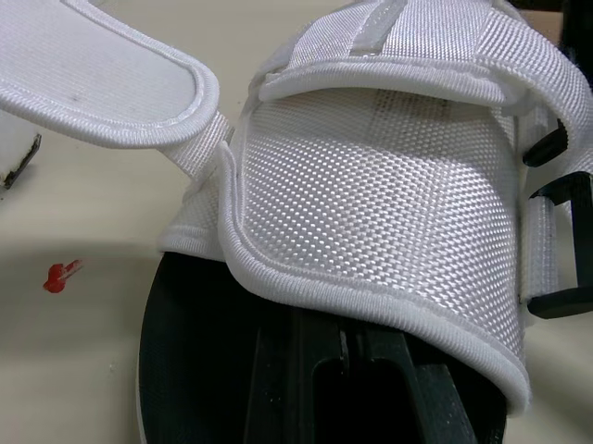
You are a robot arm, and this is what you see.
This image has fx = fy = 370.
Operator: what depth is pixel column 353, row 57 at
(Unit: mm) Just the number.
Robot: 79
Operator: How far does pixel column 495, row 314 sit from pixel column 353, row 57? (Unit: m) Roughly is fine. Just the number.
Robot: 0.06
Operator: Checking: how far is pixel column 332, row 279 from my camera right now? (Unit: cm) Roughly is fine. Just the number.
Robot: 6
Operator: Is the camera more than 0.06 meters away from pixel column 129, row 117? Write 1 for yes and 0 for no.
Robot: 1
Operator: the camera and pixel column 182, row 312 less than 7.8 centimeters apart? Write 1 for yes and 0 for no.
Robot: 0
